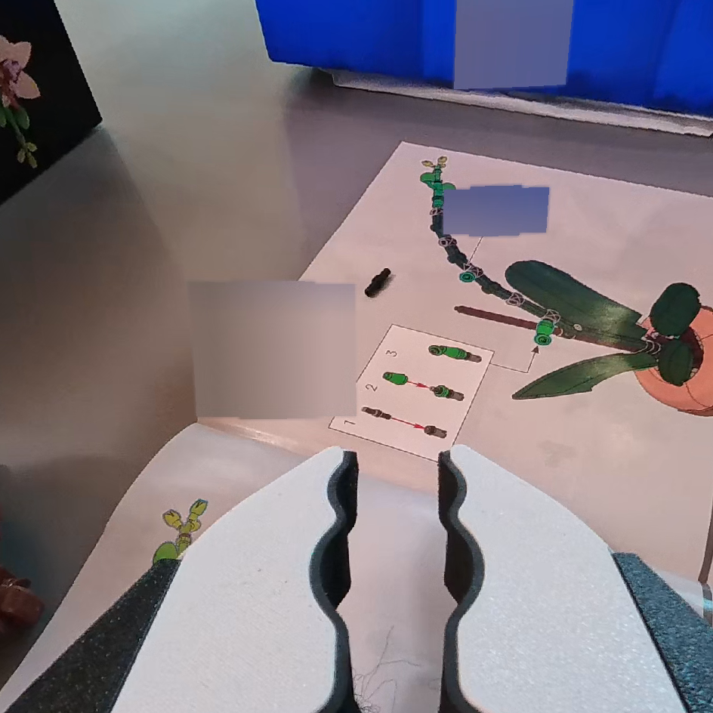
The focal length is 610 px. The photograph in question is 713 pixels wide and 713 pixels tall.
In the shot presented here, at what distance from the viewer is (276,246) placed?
28.7cm

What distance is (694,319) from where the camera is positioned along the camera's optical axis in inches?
9.28

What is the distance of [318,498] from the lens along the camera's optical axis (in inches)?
4.15

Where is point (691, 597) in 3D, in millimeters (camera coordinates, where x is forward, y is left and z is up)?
(152, -93, -67)

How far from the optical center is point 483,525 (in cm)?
9.6

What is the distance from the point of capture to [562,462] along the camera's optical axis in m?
0.19

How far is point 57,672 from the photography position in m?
0.07

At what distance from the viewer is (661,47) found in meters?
0.31

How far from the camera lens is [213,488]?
19.3 cm

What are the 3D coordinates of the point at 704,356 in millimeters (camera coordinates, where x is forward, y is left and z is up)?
(221, -128, -2)

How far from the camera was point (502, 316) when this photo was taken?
24.4 cm
